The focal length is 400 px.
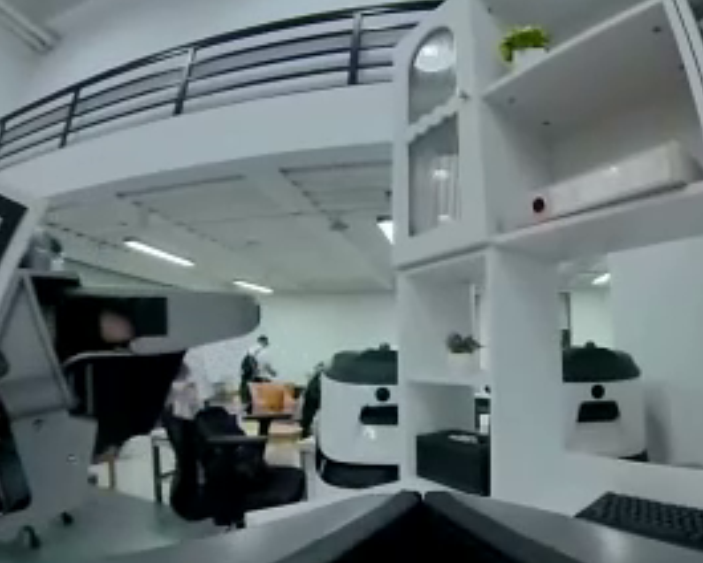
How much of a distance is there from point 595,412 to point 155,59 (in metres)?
4.440

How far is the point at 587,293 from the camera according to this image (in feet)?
18.614

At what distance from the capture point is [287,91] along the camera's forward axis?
10.149 ft

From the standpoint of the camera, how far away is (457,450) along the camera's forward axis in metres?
0.770

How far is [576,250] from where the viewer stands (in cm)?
71.8

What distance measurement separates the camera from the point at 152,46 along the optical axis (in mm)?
3692

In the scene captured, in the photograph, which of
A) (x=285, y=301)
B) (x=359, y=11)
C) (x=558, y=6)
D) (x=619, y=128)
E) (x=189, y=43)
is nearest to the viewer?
(x=619, y=128)

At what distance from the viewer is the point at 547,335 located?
762 mm

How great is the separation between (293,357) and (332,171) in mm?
3085

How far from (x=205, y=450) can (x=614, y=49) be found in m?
1.915

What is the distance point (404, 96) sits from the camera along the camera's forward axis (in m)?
1.011

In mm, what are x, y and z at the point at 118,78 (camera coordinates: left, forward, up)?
(2387, 3700, 2020)

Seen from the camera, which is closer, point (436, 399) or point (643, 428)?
point (436, 399)

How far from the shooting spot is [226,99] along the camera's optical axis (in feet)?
10.678

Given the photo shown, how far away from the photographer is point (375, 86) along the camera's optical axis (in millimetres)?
2650

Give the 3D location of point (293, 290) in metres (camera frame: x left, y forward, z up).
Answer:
(0.839, 5.827, -0.132)

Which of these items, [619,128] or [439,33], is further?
[439,33]

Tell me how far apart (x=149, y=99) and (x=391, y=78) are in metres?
2.231

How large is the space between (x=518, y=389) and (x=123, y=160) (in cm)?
360.9

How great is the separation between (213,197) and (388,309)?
8.979ft

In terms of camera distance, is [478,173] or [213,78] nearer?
[478,173]

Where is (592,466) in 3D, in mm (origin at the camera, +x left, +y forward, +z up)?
(-484, 676, -380)

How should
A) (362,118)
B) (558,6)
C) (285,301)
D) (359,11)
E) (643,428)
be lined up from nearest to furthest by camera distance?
(558,6)
(643,428)
(362,118)
(359,11)
(285,301)
